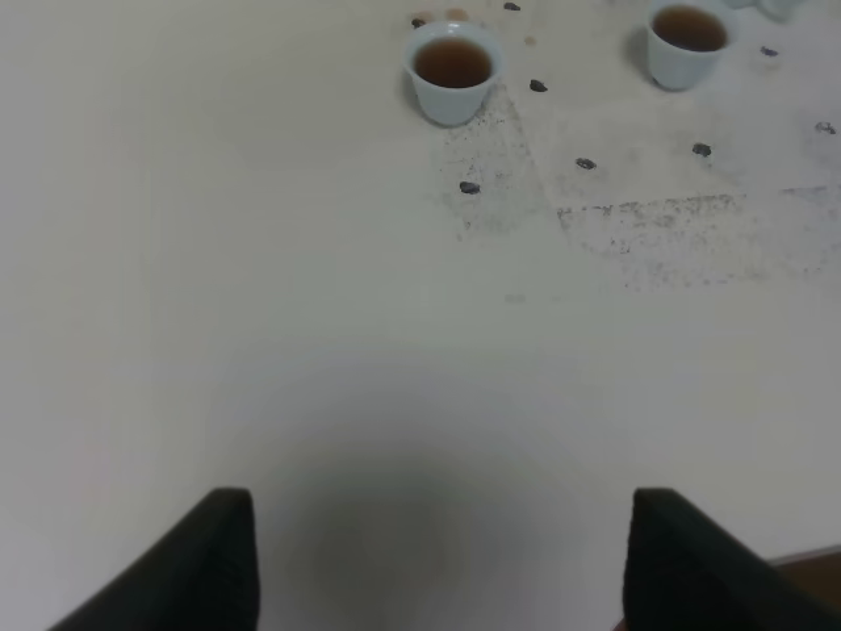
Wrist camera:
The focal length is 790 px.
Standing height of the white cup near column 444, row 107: 3.9 centimeters.
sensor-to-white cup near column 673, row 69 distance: 47.0 centimeters.
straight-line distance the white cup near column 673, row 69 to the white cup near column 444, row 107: 14.0 centimeters.
